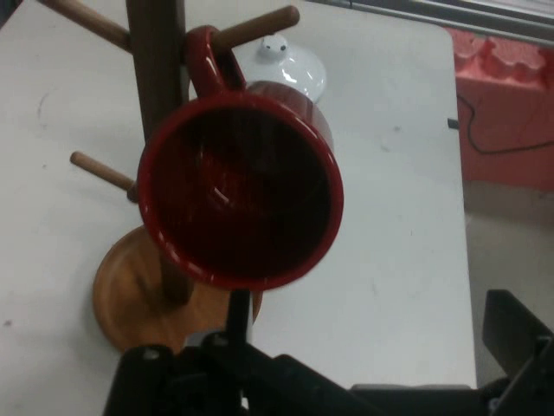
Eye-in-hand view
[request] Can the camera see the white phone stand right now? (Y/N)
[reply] N
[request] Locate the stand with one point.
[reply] (156,104)
